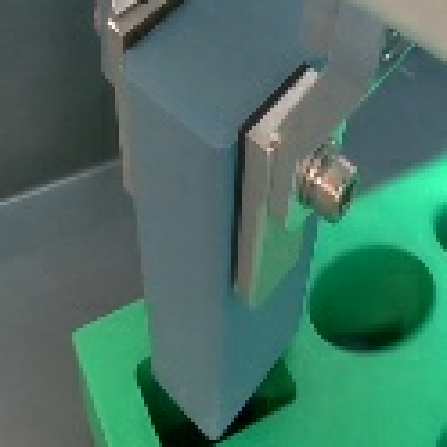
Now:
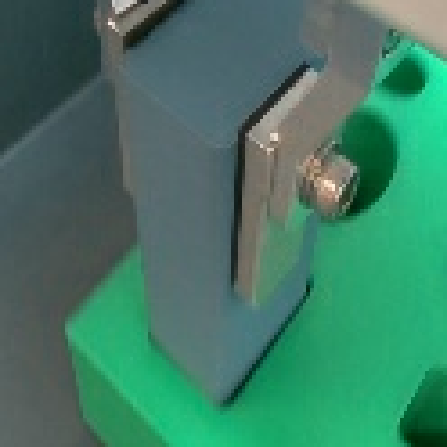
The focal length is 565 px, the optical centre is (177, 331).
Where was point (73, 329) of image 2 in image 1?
[77, 337]
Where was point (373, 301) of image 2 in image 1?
[347, 439]
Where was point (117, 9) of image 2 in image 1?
moved
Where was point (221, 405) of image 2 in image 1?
out of view
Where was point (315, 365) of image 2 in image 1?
out of view
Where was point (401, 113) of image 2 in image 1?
out of view
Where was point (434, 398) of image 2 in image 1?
out of view
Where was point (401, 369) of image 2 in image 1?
out of view
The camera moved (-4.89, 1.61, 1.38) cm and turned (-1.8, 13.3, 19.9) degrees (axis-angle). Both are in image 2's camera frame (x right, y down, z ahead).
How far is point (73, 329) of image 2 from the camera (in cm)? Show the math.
Same point in image 1: (77, 337)
Lens distortion: small
Corrected for the turn = (77, 337) rotated by (1.8, -13.3, -19.9) degrees = (-58, 379)
Shift in x = -58 - 73 = -131 px
Pixels from centre = -58 - 177 = -235 px
Depth = (focal length × move right - pixels from centre × move ahead) / shift = (565 × (-4.89) - (-235) × 1.38) / (-131) = (-2762.85 - (-324.3)) / (-131) = -2438.55 / (-131) = 18.6 cm
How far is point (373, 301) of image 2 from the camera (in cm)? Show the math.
Same point in image 1: (347, 439)
Lens distortion: small, but non-square pixels can throw off triangulation
Depth by eye ≈ 19.4 cm
